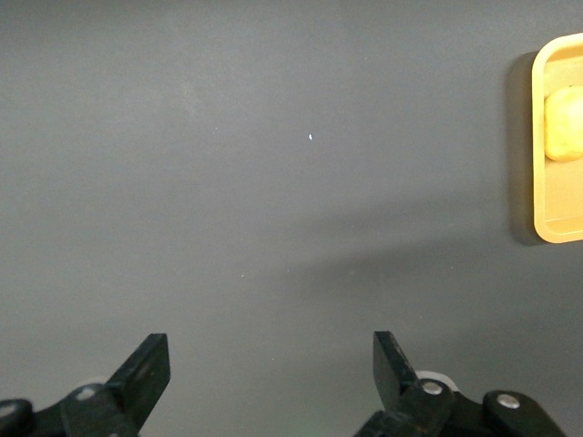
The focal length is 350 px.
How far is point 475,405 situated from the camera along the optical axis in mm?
106

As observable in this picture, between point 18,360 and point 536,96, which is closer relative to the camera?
point 536,96

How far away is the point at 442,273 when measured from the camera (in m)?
0.518

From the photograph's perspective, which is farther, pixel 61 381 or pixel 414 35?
pixel 61 381

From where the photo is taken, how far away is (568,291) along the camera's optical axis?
1.728 ft

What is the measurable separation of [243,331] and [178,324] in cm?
9.9

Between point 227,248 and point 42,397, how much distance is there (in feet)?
1.298

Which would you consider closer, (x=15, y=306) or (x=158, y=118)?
(x=158, y=118)

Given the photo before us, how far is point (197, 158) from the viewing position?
47.9 centimetres

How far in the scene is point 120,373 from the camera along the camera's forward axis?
11.8 centimetres

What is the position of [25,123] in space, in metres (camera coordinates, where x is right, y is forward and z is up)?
(-0.358, 0.466, 0.132)

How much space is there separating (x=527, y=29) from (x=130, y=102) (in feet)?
1.708

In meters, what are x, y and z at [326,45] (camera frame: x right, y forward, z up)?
(0.041, 0.449, 0.227)

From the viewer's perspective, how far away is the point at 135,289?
0.521 m

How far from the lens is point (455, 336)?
541 mm

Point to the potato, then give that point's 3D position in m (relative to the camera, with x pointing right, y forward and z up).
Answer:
(565, 123), at (0.335, 0.433, 0.123)

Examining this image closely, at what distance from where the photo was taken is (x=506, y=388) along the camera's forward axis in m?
0.562

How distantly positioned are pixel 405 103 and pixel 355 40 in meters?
0.103
